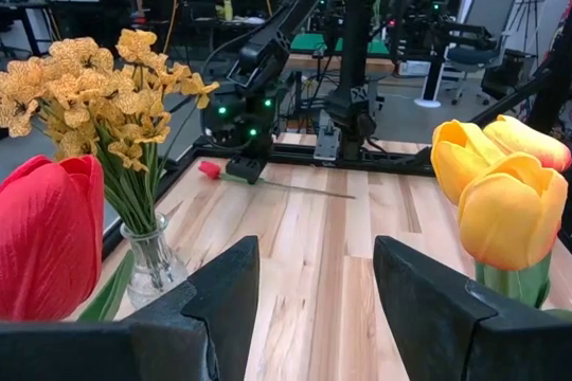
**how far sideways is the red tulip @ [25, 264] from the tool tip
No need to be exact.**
Estimate: 7 cm left.

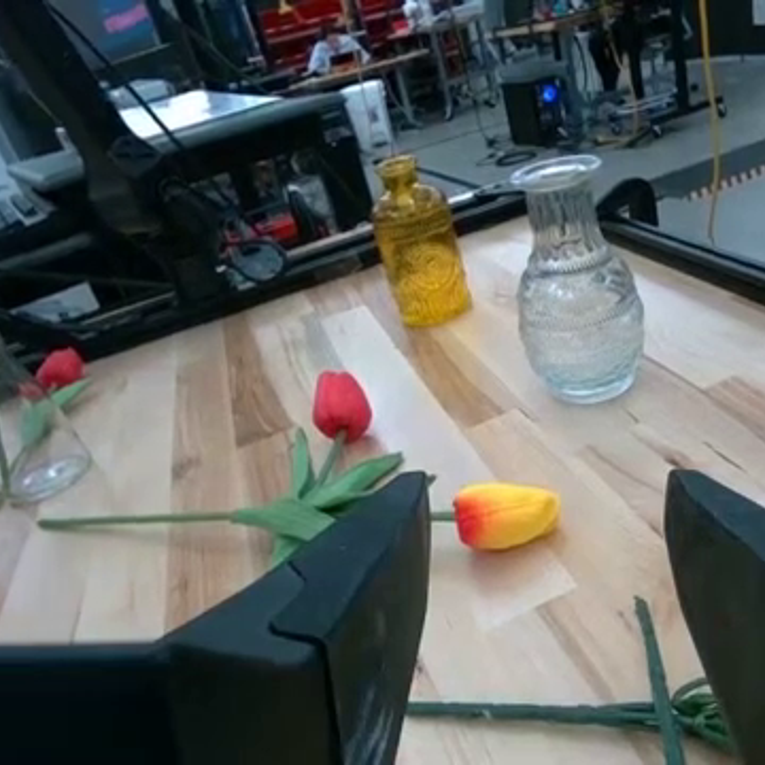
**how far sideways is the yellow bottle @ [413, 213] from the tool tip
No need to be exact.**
Estimate: 7 cm left.

